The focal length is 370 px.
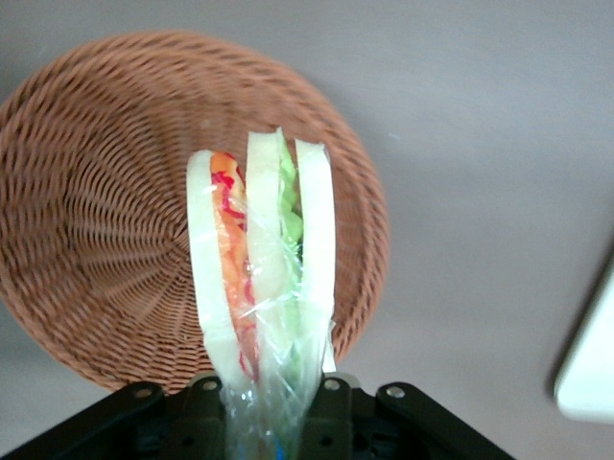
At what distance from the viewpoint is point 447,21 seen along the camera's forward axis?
26.7cm

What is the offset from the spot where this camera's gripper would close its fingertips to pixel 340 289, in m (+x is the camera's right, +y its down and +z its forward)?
(0.037, -0.008, 0.141)

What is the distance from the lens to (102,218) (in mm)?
298

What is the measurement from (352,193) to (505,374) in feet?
0.923

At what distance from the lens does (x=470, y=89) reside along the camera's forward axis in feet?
0.935

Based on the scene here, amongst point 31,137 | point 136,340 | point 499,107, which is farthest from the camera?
point 136,340

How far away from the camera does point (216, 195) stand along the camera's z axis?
0.121 meters

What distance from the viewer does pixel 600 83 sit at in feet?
0.939

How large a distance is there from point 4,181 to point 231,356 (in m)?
0.243

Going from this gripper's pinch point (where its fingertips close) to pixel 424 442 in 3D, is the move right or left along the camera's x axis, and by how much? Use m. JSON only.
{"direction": "right", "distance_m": 0.041}

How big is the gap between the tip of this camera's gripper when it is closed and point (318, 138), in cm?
14.1

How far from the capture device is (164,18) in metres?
0.261

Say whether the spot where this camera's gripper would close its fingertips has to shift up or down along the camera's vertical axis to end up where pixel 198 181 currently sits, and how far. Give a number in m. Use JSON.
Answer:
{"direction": "up", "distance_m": 0.070}

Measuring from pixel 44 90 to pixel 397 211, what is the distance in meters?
0.264

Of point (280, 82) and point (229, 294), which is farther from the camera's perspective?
point (280, 82)

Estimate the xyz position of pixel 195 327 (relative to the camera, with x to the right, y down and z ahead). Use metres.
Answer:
(-0.105, 0.085, 0.341)

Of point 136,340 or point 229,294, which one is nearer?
point 229,294

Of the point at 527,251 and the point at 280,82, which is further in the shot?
the point at 527,251

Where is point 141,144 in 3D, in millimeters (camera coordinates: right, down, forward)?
(-127, -68, 279)

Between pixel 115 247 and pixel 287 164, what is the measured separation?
23.5 centimetres

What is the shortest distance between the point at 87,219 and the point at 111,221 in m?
0.020

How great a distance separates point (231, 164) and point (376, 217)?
149 mm

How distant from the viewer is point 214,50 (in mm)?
221

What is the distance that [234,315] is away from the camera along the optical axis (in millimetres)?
117

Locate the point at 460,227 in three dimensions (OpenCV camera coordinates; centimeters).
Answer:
(13.2, -0.7, 32.7)

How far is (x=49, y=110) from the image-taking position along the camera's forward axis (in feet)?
0.794

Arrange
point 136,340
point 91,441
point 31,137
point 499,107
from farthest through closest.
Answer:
point 136,340 → point 499,107 → point 31,137 → point 91,441
